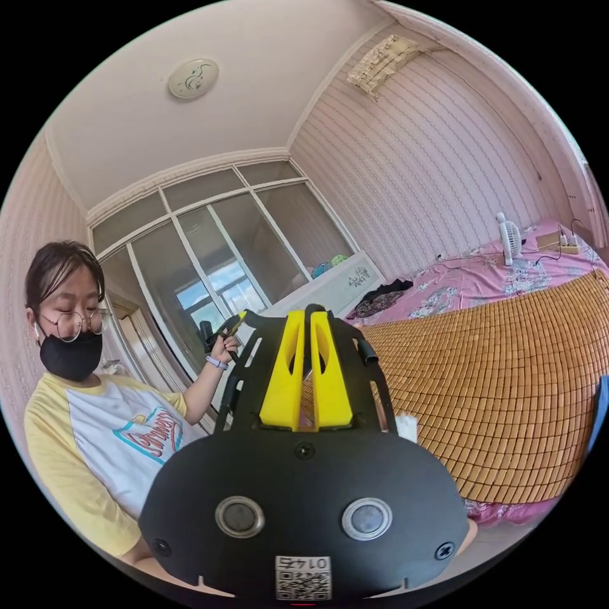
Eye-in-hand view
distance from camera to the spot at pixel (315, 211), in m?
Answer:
The estimated depth of the spot at pixel (315, 211) from the camera is 2.28 m.
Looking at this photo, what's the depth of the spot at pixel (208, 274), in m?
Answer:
The spot at pixel (208, 274) appears at a camera distance of 1.52 m.
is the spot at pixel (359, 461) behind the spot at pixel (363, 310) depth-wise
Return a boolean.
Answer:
False
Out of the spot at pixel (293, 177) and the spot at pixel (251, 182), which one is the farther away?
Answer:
Seen from the camera, of the spot at pixel (293, 177) and the spot at pixel (251, 182) the further one is the spot at pixel (293, 177).
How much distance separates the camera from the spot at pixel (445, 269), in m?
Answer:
The spot at pixel (445, 269) has a depth from the camera of 1.30 m.
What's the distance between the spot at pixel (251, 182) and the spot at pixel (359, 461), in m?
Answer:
A straight line from the spot at pixel (251, 182) to the spot at pixel (359, 461) would be 2.60 m long.
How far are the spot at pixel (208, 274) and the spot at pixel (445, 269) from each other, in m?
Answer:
Measured in 3D, the distance from the spot at pixel (208, 274) to the spot at pixel (445, 269) is 2.20 m.
